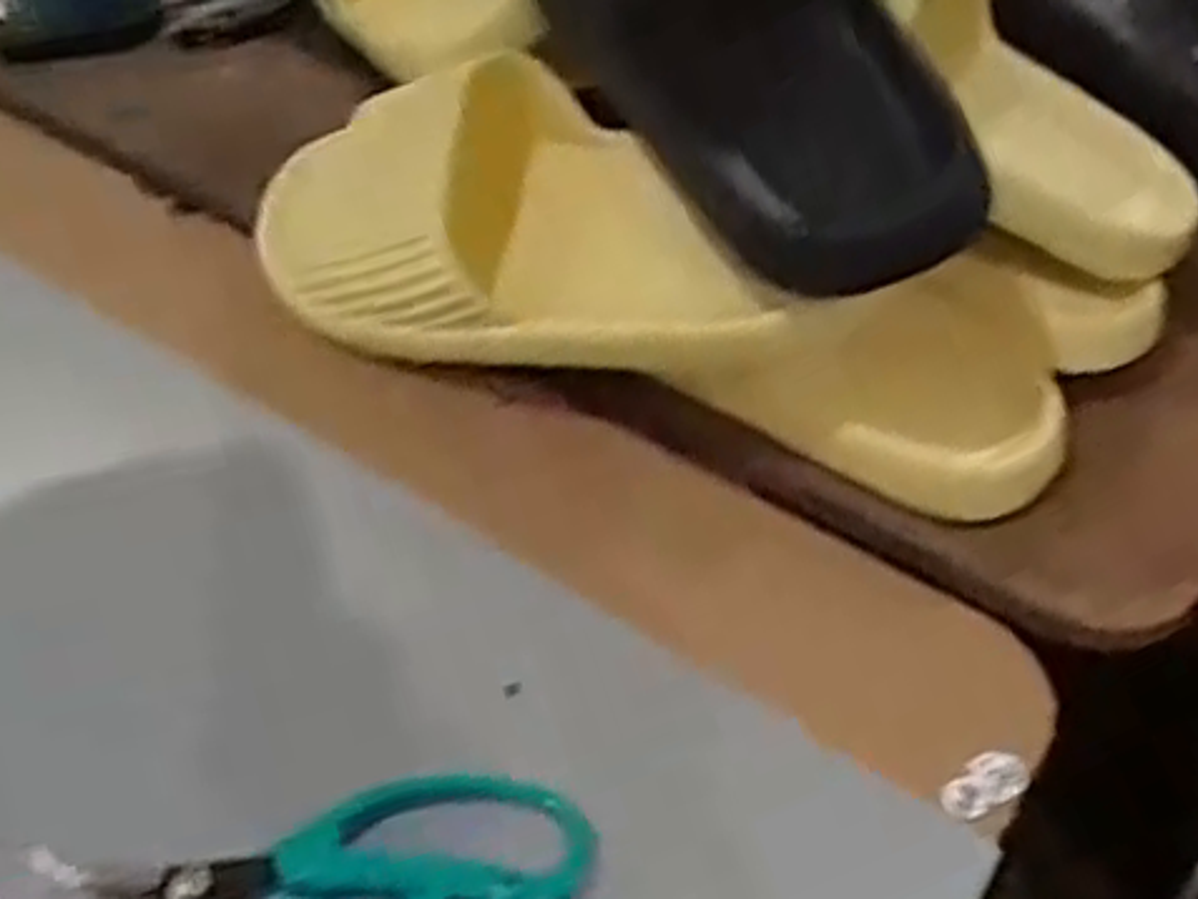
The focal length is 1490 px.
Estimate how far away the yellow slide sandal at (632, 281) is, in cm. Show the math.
Endpoints: (270, 179), (1066, 408)
Actual size ~ 29.4 cm
Apparent size = sqrt((1066 - 270)**2 + (408 - 179)**2) = 828 px
Depth = focal length * actual size / apparent size = 1490 * 29.4 / 828 = 52.9 cm
